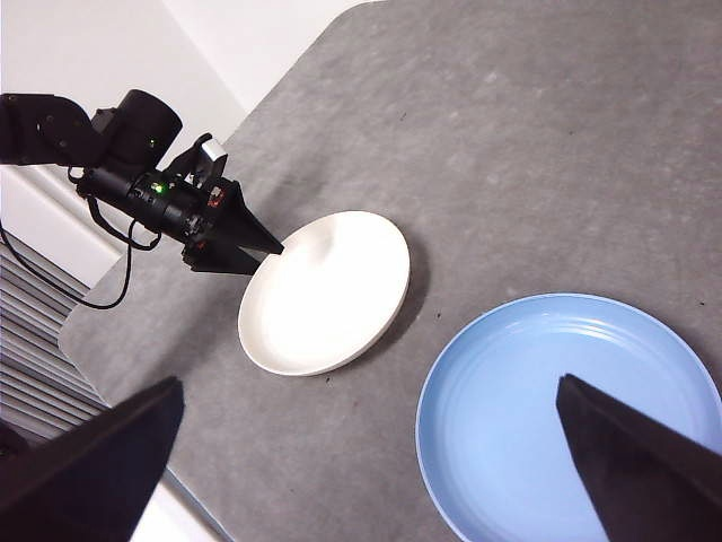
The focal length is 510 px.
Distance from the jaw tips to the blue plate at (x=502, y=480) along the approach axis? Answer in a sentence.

The gripper's remaining advance to be level with the blue plate at (x=502, y=480) is 6.9 in.

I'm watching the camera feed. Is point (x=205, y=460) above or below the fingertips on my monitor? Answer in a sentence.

In the picture, point (x=205, y=460) is below the fingertips.

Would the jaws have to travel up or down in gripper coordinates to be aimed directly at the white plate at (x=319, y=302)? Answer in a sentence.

To aim directly at the white plate at (x=319, y=302), the end effector must shift, in its own frame, down.

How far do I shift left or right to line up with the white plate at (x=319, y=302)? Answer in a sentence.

The lateral offset of the white plate at (x=319, y=302) from the gripper fingertips is 2.1 in to the left.

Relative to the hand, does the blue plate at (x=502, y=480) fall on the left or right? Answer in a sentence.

With the gripper as reference, the blue plate at (x=502, y=480) sits to the right.

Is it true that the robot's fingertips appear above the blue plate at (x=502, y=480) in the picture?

Yes.

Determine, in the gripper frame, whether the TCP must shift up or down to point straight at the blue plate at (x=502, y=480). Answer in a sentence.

To aim directly at the blue plate at (x=502, y=480), the end effector must shift, in its own frame, down.

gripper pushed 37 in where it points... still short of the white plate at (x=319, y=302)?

no

